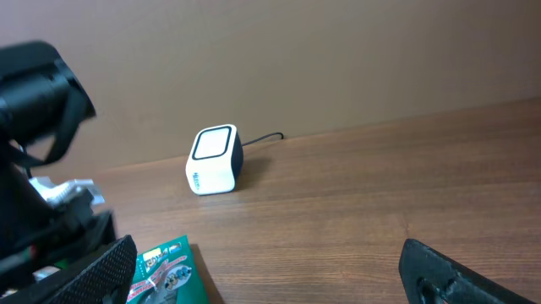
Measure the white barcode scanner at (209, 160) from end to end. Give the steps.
True span ~ 10.3 cm
Opposite edges: (187, 163), (242, 156)
Apparent span = sqrt((242 - 187)**2 + (163 - 156)**2) = 55 px
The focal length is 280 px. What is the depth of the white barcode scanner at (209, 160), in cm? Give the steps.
Distance = focal length * true span / apparent span = 280 * 10.3 / 55 = 52.4 cm
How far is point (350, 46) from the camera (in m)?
0.524
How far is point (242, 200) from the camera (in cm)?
46.4
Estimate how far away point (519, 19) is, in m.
0.465
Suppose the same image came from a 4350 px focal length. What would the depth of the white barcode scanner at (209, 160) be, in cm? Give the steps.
Distance = focal length * true span / apparent span = 4350 * 10.3 / 55 = 814.6 cm
